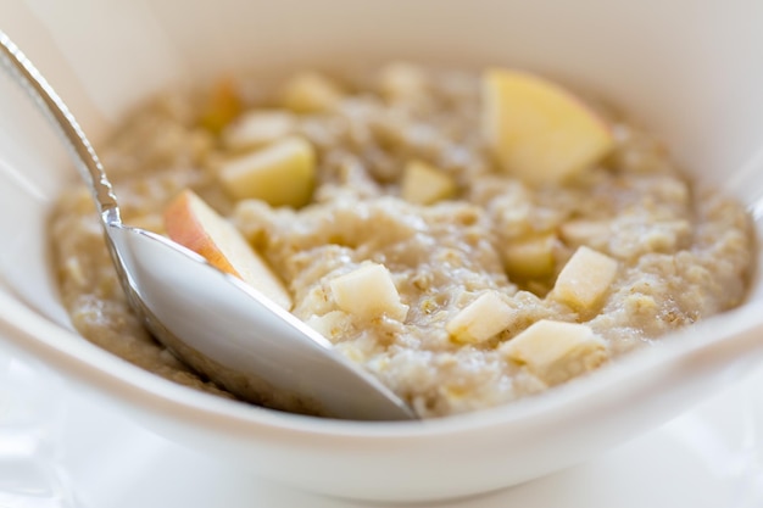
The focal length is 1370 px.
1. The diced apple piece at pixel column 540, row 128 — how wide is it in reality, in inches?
My estimate is 1.0 inches.
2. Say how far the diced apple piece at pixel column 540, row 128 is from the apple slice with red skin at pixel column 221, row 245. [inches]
I'd say 2.8 inches.
